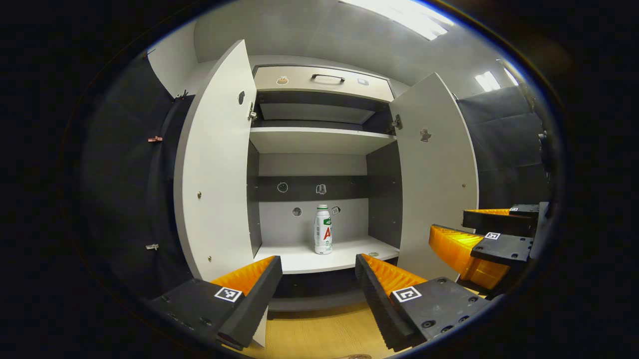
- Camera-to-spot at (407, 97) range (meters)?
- 0.383 metres
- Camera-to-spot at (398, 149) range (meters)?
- 0.491 metres
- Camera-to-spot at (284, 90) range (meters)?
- 0.434 metres
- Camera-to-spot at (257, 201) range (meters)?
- 0.607 metres
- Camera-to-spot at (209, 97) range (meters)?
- 0.152 metres
